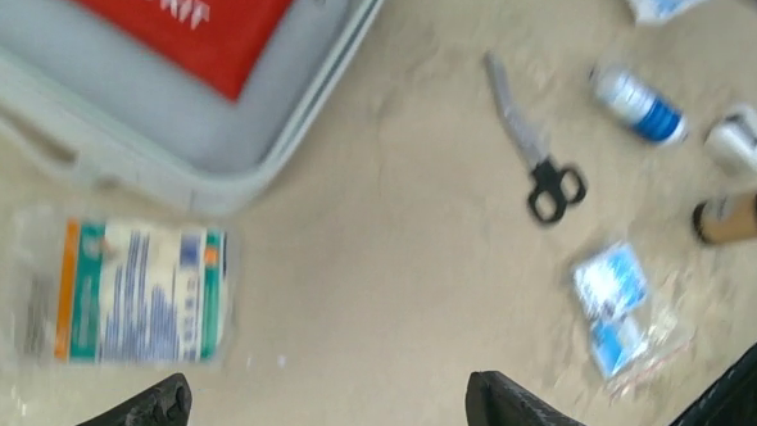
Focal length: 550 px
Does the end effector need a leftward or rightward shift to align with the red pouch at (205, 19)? My answer: left.
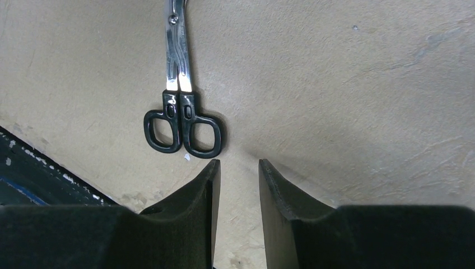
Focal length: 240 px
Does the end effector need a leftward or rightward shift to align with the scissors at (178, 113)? My answer: left.
